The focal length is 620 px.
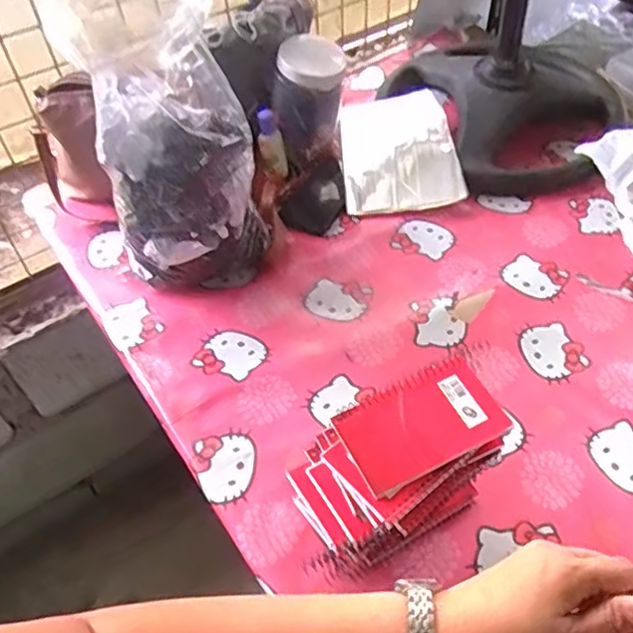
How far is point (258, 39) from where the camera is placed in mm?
906

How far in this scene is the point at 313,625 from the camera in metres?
0.347

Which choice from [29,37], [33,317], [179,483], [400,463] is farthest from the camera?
[179,483]

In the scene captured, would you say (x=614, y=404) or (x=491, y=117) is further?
(x=491, y=117)

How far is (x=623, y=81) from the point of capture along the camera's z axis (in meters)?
1.178

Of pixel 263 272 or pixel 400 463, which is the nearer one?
pixel 400 463

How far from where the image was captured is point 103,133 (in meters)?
0.689

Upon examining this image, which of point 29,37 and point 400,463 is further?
point 29,37

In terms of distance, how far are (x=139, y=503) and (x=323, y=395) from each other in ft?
2.879

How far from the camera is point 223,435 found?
680 millimetres

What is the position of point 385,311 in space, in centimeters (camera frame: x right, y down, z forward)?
(8.8, -0.4, 78.9)

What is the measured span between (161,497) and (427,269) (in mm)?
894

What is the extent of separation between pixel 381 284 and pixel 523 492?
0.335 m

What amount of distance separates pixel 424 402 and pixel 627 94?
3.025 feet

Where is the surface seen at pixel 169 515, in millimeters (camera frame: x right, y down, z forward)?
(-332, 457, 1409)

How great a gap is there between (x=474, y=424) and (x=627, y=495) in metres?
0.233

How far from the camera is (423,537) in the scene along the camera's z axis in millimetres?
587

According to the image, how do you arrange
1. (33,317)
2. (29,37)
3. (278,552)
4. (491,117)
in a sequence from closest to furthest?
1. (278,552)
2. (29,37)
3. (491,117)
4. (33,317)

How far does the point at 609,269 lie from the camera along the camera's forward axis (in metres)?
0.807

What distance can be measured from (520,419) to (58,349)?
0.785m

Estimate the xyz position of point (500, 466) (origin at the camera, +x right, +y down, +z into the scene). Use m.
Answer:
(0.193, 0.157, 0.632)

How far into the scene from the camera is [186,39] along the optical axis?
2.187 feet

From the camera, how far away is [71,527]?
141.0 centimetres
